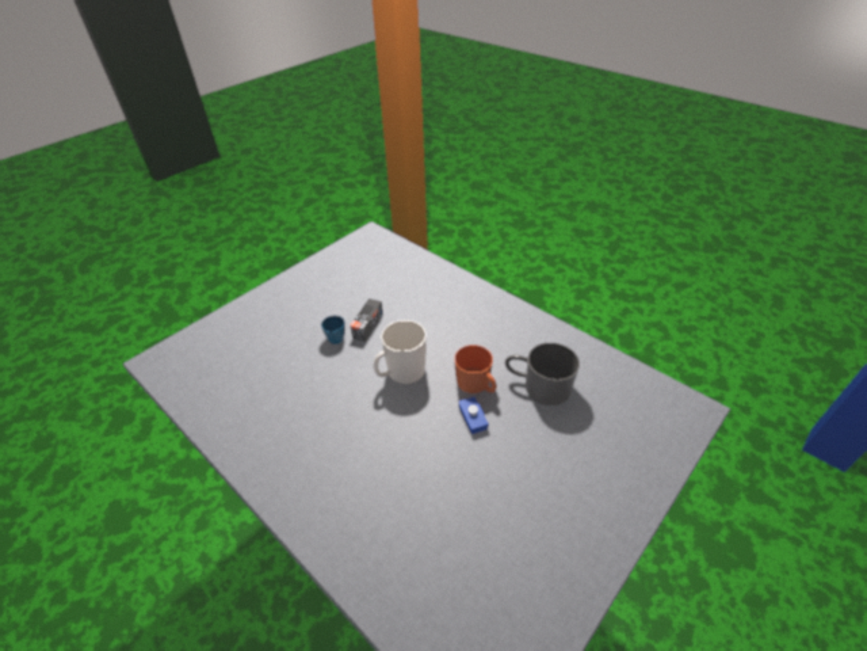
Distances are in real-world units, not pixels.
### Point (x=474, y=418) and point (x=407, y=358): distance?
Approx. 16.4 cm.

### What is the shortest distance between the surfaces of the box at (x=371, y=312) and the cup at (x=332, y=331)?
Approx. 0.9 cm.

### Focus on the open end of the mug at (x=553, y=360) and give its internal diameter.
Approx. 9.0 cm.

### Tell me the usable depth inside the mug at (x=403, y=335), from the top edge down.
Approx. 9.3 cm.

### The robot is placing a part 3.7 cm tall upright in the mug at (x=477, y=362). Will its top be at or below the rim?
Yep.

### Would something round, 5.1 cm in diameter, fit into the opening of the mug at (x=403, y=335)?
Yep.

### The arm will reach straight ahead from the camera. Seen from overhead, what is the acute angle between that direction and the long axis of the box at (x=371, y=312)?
Approx. 21 degrees.

